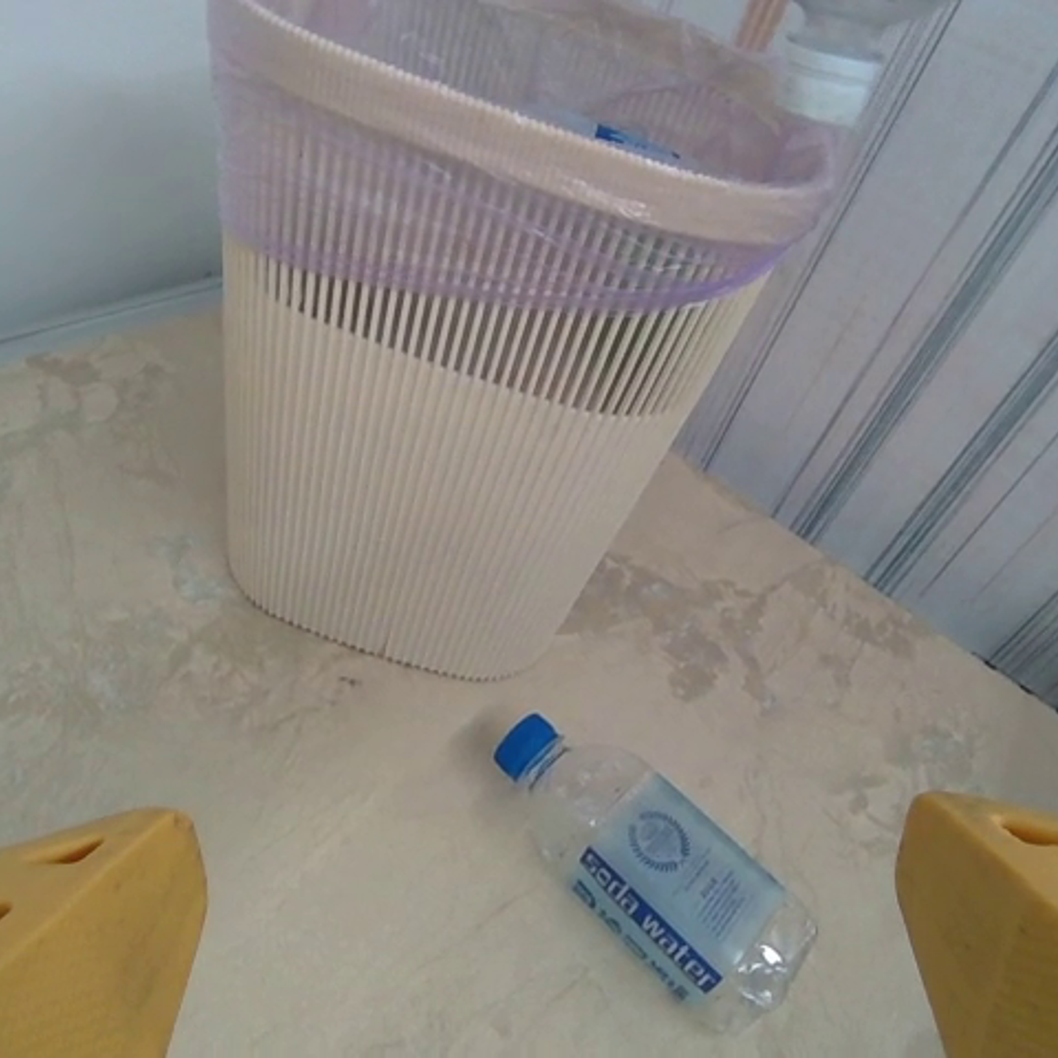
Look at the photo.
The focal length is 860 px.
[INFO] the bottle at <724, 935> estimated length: 6.4 inches.
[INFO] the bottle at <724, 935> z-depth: 14.1 inches.
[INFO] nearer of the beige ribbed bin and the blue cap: The beige ribbed bin.
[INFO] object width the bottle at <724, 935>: 2.6 inches.
